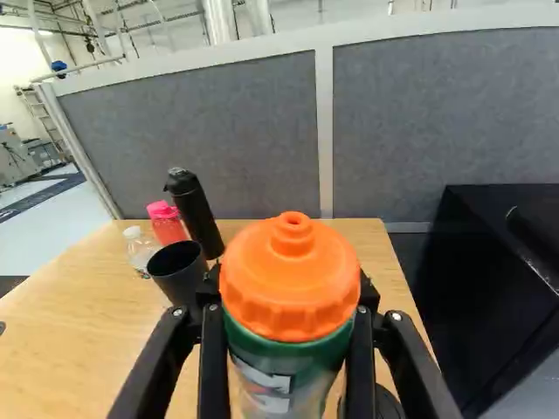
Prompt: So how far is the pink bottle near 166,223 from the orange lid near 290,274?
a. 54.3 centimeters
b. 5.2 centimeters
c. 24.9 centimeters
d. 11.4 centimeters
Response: a.

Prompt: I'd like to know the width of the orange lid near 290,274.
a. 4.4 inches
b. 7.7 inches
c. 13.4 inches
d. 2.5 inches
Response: d.

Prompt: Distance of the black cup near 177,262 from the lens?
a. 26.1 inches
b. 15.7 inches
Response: b.

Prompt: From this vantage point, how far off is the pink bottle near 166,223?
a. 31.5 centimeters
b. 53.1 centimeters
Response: b.

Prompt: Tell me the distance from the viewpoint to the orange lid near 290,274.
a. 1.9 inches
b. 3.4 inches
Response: b.

